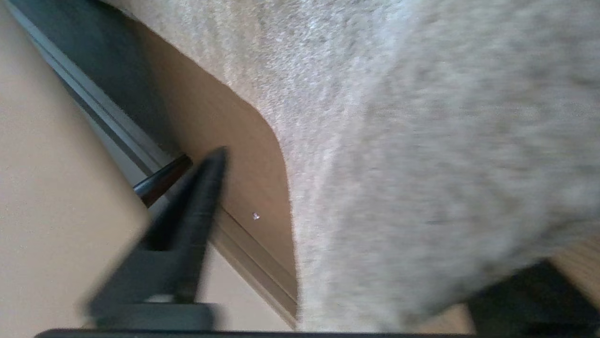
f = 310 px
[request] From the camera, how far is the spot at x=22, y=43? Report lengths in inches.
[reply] 11.4
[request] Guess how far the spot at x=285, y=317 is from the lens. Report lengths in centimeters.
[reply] 66.8
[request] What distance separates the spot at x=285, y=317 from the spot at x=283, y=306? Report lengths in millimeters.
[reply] 26
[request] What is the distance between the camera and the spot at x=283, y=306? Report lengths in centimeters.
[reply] 67.1
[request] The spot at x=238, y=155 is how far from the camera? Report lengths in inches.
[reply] 18.7
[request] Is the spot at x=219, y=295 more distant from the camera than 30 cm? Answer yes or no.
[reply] Yes.
